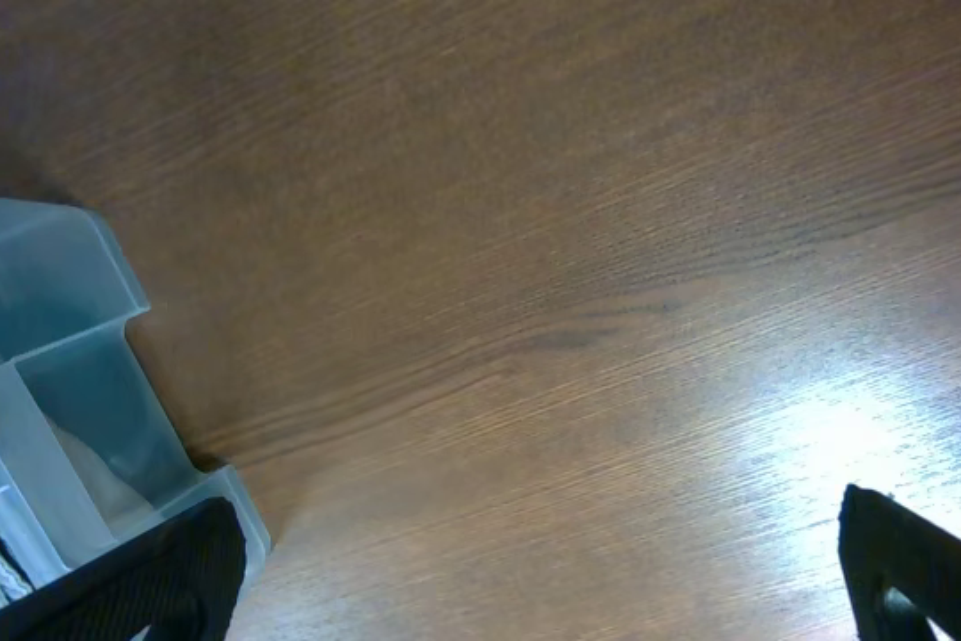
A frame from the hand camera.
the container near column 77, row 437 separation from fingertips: 28.0 centimetres
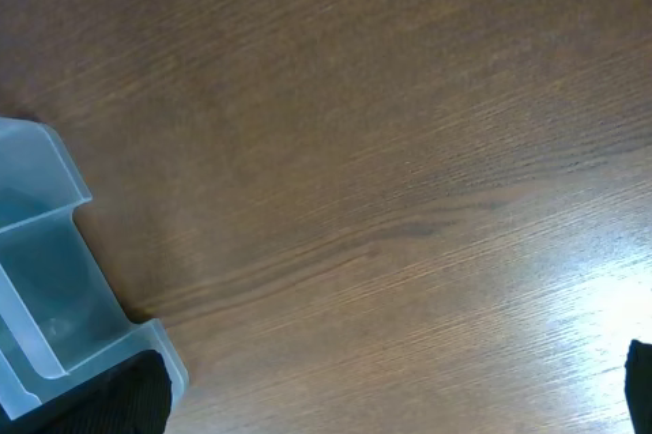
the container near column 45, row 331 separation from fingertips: 26.8 centimetres
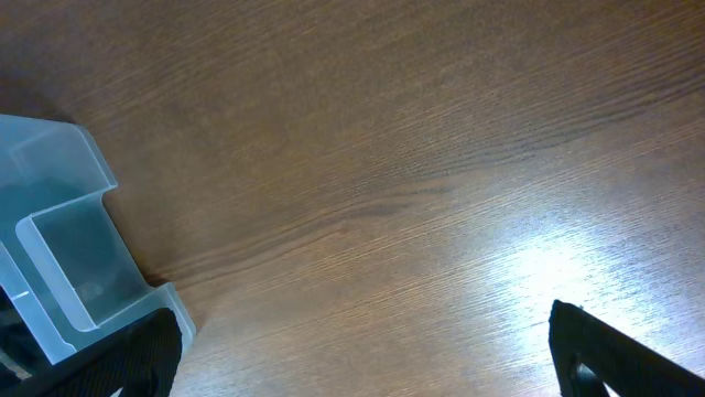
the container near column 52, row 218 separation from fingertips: 28.9 centimetres
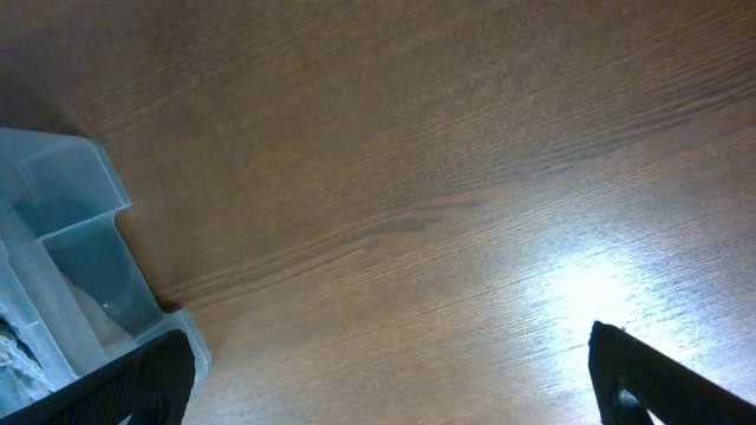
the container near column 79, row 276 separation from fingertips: 28.4 centimetres
